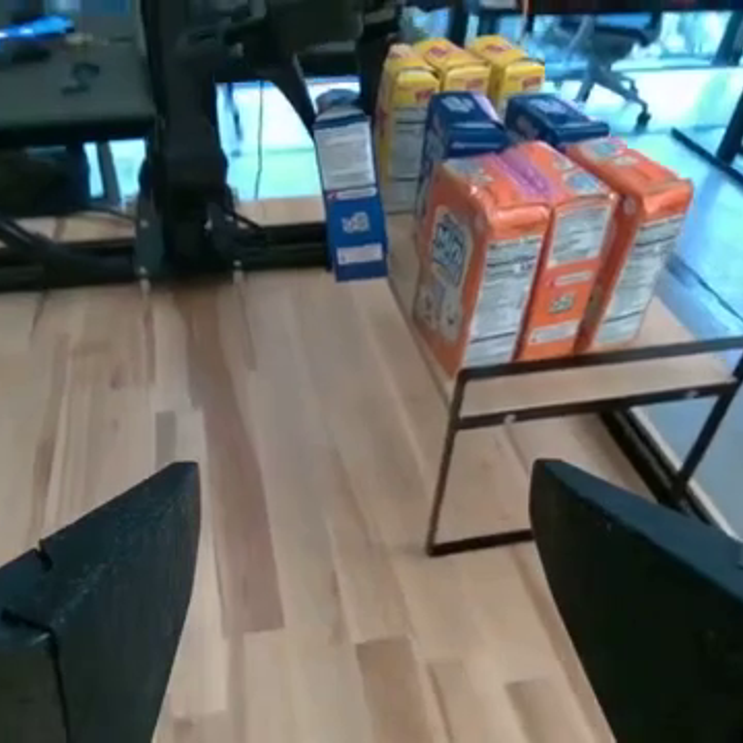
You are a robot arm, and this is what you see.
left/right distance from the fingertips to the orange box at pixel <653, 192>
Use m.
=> It comes to 0.185 metres to the right.
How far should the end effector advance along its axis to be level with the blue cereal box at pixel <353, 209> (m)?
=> 0.391 metres from the fingertips.
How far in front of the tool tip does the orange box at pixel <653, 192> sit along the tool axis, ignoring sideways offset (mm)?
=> 298 millimetres from the fingertips.
